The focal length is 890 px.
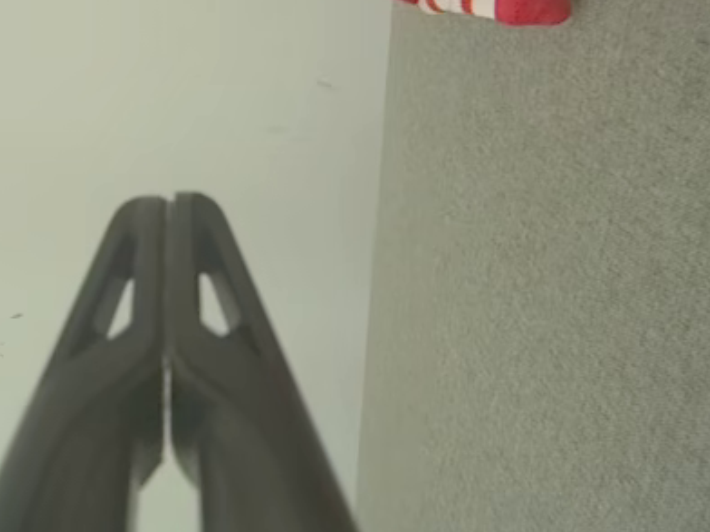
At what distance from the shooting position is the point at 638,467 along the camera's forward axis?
0.794 ft

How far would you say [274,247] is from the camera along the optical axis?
690 mm

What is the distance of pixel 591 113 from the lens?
254mm

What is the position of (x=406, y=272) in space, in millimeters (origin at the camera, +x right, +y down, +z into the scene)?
(21, 2, 402)

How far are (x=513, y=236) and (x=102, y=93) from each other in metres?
0.402

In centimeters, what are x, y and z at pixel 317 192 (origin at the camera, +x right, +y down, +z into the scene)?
(-3.0, -5.6, 67.8)

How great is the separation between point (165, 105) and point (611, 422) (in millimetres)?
453

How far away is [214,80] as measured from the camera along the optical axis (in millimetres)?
623

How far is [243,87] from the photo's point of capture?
2.065ft

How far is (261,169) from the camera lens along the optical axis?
26.04 inches

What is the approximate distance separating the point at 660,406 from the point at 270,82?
45.3cm

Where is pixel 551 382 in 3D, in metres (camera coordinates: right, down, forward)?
(0.057, 0.034, 0.282)

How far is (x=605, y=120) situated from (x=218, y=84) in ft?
1.382

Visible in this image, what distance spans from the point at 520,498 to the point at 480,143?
0.393 ft

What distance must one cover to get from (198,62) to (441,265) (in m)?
0.322

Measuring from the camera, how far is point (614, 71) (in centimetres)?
24.1

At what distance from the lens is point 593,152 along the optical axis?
0.253 metres

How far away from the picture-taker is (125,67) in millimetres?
607
